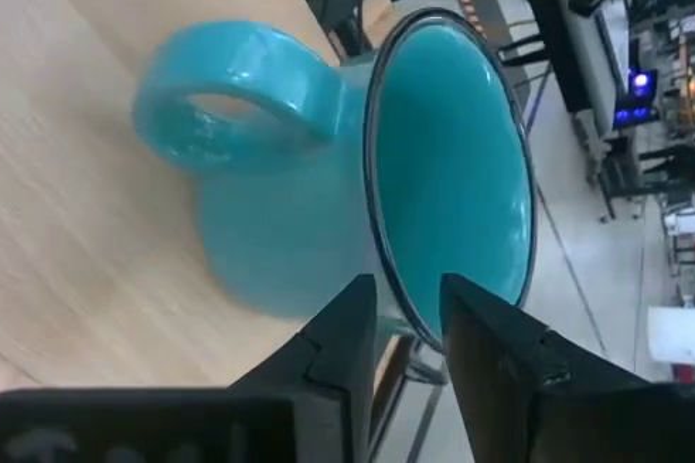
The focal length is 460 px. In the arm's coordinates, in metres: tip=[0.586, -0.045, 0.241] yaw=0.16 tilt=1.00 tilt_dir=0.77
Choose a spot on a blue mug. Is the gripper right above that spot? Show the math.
Blue mug: at (357, 160)
Spot straight below the gripper: (178, 281)
Offset right in the image: about 0.005 m
Offset up in the image: about 0.035 m
Image right, in the arm's axes = (cos(yaw), sin(yaw)) = (cos(0.16), sin(0.16)) = (0.987, 0.159)
Image up, in the arm's axes = (-sin(yaw), cos(yaw)) = (-0.159, 0.987)
Move = offset right * image right + offset up * image up = 0.005 * (0.987, 0.159) + 0.035 * (-0.159, 0.987) = (-0.001, 0.035) m
Target = tip + move = (0.586, -0.045) + (-0.001, 0.035) = (0.585, -0.010) m
Length of the move = sqrt((-0.001)^2 + 0.035^2) = 0.035 m
Lined up (within 0.02 m)? 0.035 >= 0.02, so no
